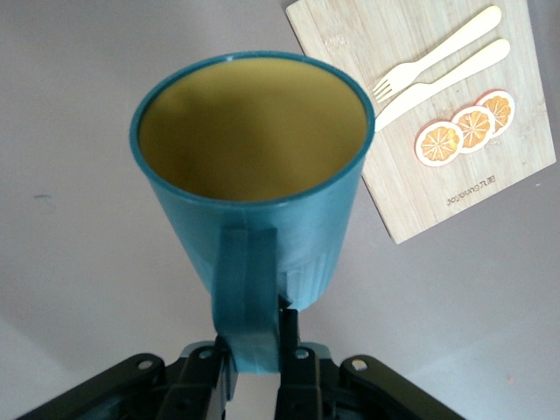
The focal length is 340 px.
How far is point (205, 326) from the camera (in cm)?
51.7
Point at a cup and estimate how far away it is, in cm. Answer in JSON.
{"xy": [249, 142], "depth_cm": 16.2}
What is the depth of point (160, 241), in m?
0.454
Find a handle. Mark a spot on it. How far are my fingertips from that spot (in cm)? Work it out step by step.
Where the fingertips would meet: pixel (261, 341), depth ≈ 16.4 cm
Handle: pixel (243, 284), depth ≈ 9.2 cm
Forward = object depth - fingertip depth = 9.2 - 16.4 = -7.2 cm
Right of the fingertips ≈ 0.0 cm
Down from the fingertips ≈ -4.3 cm
Straight-line distance = √(forward² + right² + down²) = √((-7.2)² + 0.0² + (-4.3)²) = 8.4 cm
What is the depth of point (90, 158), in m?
0.402
